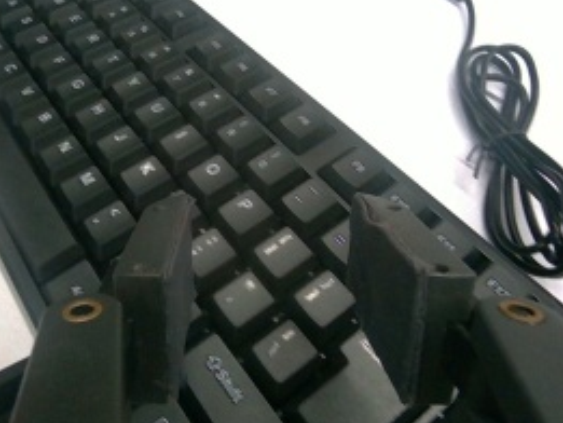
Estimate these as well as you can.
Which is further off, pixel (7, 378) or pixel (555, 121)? pixel (555, 121)
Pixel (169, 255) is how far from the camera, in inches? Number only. 3
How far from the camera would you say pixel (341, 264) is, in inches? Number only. 6
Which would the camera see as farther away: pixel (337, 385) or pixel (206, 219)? pixel (206, 219)
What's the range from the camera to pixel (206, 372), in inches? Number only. 5
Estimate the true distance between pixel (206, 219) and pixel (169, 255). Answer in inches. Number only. 3
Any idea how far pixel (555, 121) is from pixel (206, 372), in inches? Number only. 7
